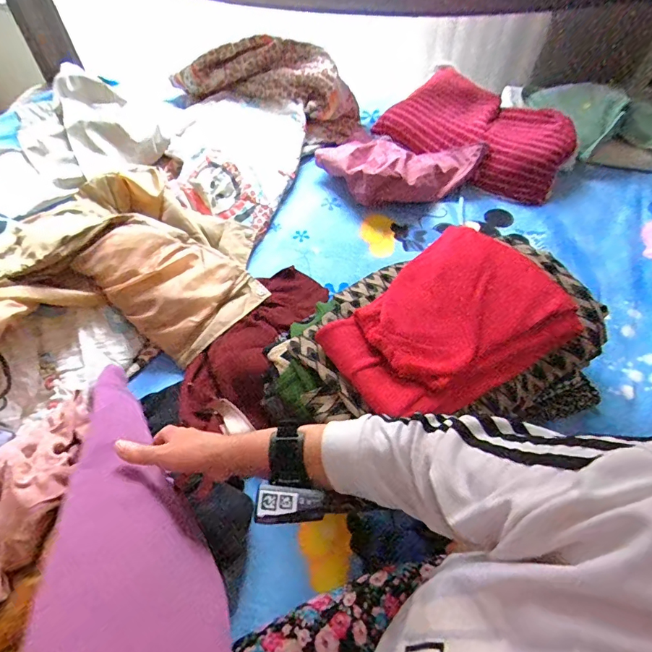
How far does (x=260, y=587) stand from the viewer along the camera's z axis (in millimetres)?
577

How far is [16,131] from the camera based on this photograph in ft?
3.503

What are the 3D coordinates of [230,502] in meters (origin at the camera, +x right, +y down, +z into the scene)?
(-0.135, 0.250, 0.596)

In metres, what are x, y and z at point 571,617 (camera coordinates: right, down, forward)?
(0.120, 0.142, 0.206)

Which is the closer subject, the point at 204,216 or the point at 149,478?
the point at 149,478

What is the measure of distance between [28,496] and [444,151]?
1.022 metres

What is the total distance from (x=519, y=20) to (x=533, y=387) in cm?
104.9

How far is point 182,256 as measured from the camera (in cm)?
78.3

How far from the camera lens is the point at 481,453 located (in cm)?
31.7

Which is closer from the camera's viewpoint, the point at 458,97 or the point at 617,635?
the point at 617,635

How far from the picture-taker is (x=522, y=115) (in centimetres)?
101.4

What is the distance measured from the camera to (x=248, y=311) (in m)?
0.794

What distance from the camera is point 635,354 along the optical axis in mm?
781

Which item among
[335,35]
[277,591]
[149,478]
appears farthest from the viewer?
[335,35]

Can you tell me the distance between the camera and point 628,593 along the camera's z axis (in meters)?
0.181

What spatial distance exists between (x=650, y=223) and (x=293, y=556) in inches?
38.49

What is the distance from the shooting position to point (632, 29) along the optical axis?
0.775m

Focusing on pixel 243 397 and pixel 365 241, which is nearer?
pixel 243 397

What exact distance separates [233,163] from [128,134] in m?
0.289

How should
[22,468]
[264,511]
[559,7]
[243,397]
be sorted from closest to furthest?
[264,511], [22,468], [243,397], [559,7]

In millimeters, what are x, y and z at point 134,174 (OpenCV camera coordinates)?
(-371, -293, 815)

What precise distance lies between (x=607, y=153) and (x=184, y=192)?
1164mm

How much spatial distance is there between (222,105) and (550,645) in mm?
1192
